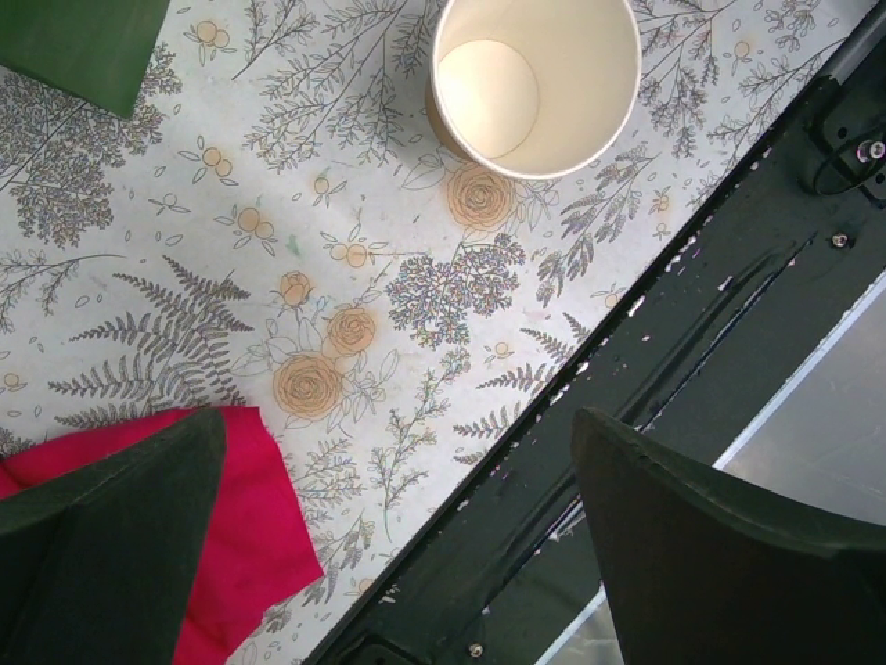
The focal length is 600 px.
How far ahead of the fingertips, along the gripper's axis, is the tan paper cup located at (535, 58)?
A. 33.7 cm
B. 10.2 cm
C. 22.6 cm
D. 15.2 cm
C.
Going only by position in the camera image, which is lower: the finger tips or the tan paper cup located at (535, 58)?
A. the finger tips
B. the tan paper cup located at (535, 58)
A.
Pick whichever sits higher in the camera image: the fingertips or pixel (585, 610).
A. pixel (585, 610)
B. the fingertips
B.
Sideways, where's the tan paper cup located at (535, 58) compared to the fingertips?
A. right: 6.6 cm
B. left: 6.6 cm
A.
